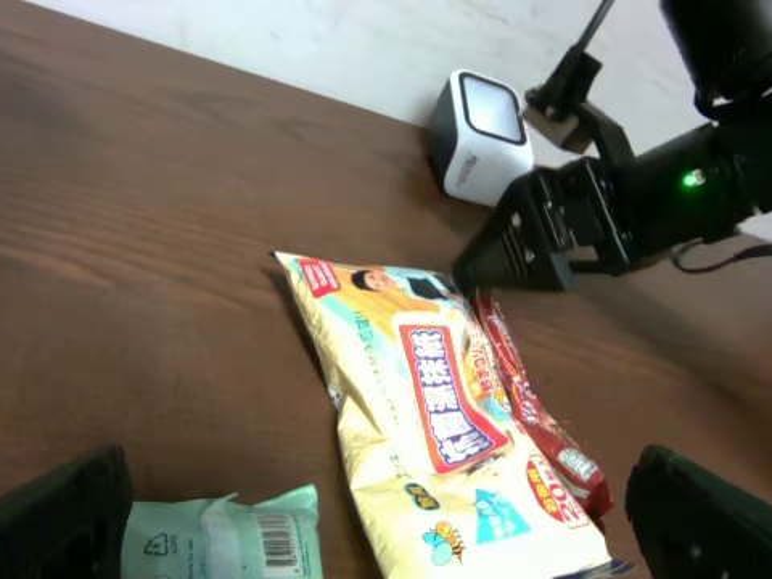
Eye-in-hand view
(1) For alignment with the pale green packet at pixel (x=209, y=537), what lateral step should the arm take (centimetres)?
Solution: left 6.1
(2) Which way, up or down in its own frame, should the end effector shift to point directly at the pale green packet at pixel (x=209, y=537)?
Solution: down
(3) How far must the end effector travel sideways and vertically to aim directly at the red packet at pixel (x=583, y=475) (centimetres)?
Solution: right 11.0, then down 13.8
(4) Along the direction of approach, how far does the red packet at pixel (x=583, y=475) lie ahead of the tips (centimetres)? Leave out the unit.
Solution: 13.5
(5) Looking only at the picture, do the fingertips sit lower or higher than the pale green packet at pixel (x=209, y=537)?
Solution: higher
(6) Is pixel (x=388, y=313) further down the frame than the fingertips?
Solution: no
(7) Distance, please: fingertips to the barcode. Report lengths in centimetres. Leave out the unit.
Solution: 13.1
